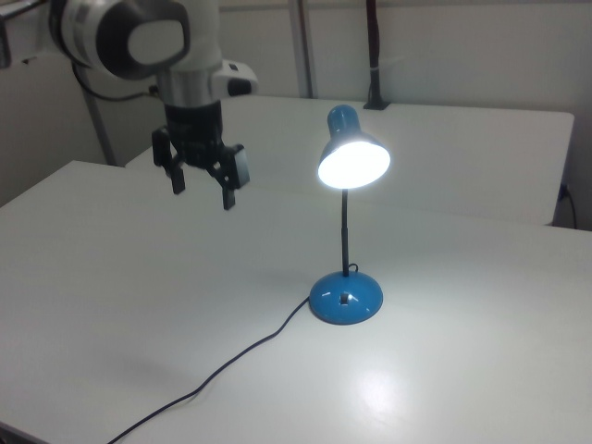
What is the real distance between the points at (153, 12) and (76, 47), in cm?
9.7
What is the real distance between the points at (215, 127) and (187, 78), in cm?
8.5
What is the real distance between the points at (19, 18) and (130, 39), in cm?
13.7
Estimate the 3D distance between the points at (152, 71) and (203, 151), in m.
0.166
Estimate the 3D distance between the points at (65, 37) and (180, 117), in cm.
16.5
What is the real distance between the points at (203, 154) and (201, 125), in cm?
5.3
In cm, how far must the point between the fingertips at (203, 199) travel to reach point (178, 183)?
4.6
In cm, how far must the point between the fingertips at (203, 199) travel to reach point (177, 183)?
4.7
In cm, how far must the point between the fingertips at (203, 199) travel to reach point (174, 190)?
4.8
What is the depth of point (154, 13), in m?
0.602
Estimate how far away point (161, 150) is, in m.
0.819
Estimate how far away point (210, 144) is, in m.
0.767
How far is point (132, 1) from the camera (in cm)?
59.3
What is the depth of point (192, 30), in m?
0.659
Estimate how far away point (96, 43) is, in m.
0.589
